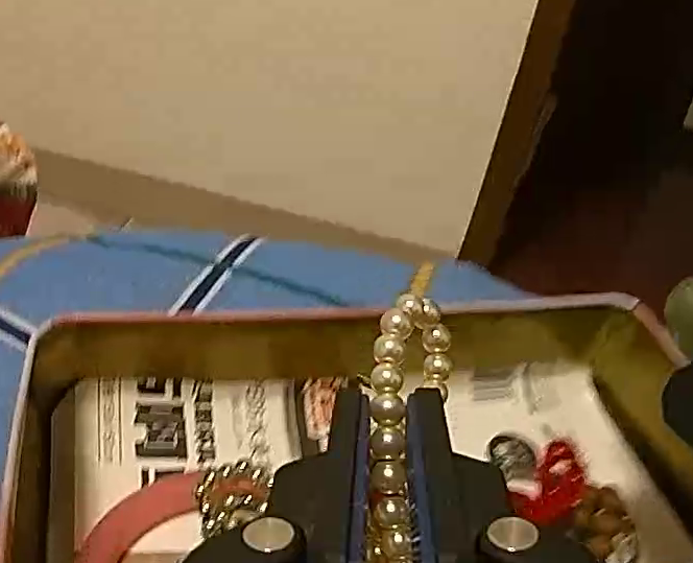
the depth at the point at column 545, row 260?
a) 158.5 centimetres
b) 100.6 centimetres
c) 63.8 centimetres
a

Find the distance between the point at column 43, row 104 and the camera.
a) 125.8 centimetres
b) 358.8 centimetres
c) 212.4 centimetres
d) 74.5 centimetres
a

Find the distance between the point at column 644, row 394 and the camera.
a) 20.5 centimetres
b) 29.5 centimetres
a

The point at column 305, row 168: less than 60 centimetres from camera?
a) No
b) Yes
a

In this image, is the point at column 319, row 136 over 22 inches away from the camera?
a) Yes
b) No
a

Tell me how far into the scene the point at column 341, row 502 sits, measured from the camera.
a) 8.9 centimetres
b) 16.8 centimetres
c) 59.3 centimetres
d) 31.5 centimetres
a

